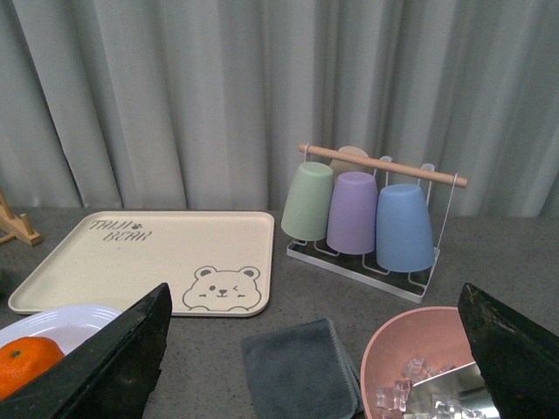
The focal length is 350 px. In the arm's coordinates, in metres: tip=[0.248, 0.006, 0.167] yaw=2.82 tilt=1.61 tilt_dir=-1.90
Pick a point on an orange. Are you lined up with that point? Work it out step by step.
Orange: at (26, 357)
Going straight down, the gripper lands: below the picture
Gap right in the picture ≈ -0.271 m
Gap up in the picture ≈ 0.163 m
Picture right, in the arm's axes = (cos(yaw), sin(yaw)) = (cos(2.82), sin(2.82)) = (-0.949, 0.316)
Picture up, in the arm's axes = (-sin(yaw), cos(yaw)) = (-0.316, -0.949)
Move = gap right × picture right + gap up × picture up = -0.271 × (-0.949, 0.316) + 0.163 × (-0.316, -0.949) = (0.206, -0.240) m
Target = tip + move = (0.248, 0.006) + (0.206, -0.240) = (0.454, -0.234) m
Length of the move = √(0.206² + (-0.240)²) = 0.316 m
Lined up (within 0.02 m)? 0.316 ≥ 0.02, so no
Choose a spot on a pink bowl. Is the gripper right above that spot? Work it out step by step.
Pink bowl: at (430, 333)
Going straight down, the gripper lands: below the picture
Gap right in the picture ≈ 0.147 m
Gap up in the picture ≈ 0.191 m
Picture right, in the arm's axes = (cos(yaw), sin(yaw)) = (cos(2.82), sin(2.82)) = (-0.949, 0.316)
Picture up, in the arm's axes = (-sin(yaw), cos(yaw)) = (-0.316, -0.949)
Move = gap right × picture right + gap up × picture up = 0.147 × (-0.949, 0.316) + 0.191 × (-0.316, -0.949) = (-0.200, -0.135) m
Target = tip + move = (0.248, 0.006) + (-0.200, -0.135) = (0.048, -0.129) m
Length of the move = √((-0.200)² + (-0.135)²) = 0.241 m
Lined up (within 0.02 m)? 0.241 ≥ 0.02, so no
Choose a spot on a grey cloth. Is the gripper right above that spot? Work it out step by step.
Grey cloth: at (301, 373)
Going straight down, the gripper lands: below the picture
Gap right in the picture ≈ 0.008 m
Gap up in the picture ≈ 0.190 m
Picture right, in the arm's axes = (cos(yaw), sin(yaw)) = (cos(2.82), sin(2.82)) = (-0.949, 0.316)
Picture up, in the arm's axes = (-sin(yaw), cos(yaw)) = (-0.316, -0.949)
Move = gap right × picture right + gap up × picture up = 0.008 × (-0.949, 0.316) + 0.190 × (-0.316, -0.949) = (-0.068, -0.178) m
Target = tip + move = (0.248, 0.006) + (-0.068, -0.178) = (0.180, -0.172) m
Length of the move = √((-0.068)² + (-0.178)²) = 0.191 m
Lined up (within 0.02 m)? 0.191 ≥ 0.02, so no
